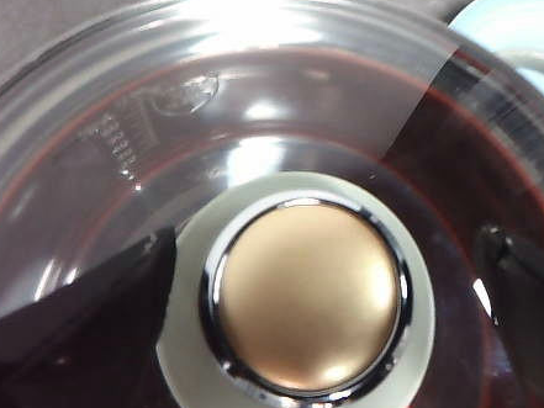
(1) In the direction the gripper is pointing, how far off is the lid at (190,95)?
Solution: around 100 millimeters
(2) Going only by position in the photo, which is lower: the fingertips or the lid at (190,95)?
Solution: the fingertips
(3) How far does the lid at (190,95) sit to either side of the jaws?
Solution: left 55 millimeters
